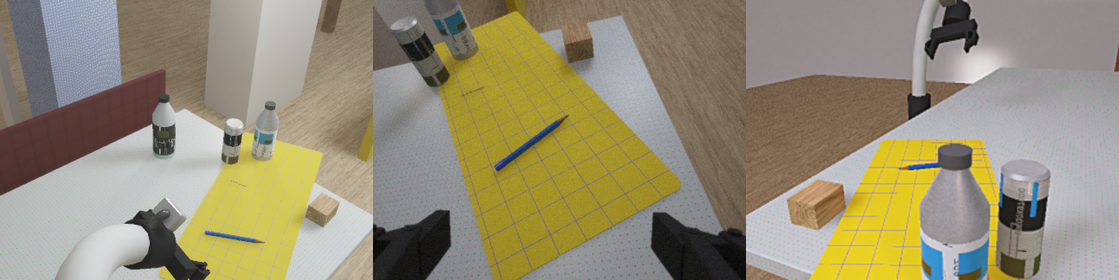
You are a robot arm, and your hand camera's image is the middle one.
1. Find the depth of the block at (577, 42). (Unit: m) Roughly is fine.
0.52 m
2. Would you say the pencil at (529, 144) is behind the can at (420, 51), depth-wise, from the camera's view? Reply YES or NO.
NO
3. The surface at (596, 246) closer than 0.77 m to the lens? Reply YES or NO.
YES
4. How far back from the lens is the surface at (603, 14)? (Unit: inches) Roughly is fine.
75 in
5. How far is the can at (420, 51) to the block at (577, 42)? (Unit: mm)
301 mm
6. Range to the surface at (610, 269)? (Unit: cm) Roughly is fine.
30 cm
